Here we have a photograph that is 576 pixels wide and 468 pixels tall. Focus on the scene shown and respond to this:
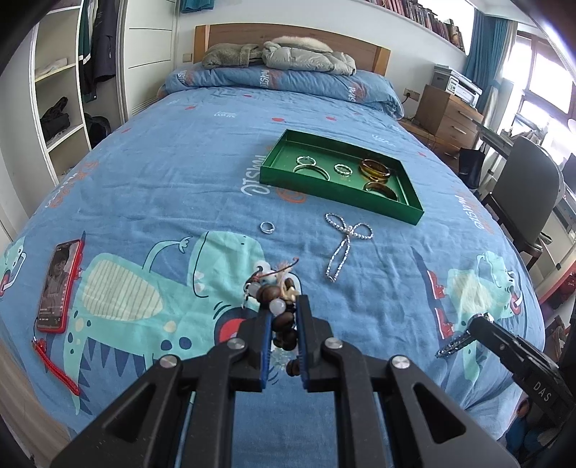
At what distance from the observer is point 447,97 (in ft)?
3.680

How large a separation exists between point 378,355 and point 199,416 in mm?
223

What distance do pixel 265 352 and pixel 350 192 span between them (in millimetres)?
321

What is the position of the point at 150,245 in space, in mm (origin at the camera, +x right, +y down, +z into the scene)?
(-186, 4, 265)

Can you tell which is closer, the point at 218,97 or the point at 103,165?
the point at 103,165

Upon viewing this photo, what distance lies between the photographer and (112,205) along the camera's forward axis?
30.7cm

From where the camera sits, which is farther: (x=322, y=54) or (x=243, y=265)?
(x=322, y=54)

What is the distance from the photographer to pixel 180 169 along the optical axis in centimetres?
38.4

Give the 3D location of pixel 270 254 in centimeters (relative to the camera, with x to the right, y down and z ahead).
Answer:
(-1.8, 1.5, 28.3)

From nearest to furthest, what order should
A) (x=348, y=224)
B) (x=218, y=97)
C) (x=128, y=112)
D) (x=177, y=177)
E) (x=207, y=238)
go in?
1. (x=207, y=238)
2. (x=348, y=224)
3. (x=177, y=177)
4. (x=218, y=97)
5. (x=128, y=112)

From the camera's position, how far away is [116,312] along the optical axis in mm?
201

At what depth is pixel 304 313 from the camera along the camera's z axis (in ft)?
0.330

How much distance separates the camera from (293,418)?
0.165m

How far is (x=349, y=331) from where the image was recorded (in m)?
0.229

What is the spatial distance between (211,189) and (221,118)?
40.6 centimetres

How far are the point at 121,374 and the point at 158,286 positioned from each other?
0.396 ft

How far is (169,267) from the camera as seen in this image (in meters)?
0.249
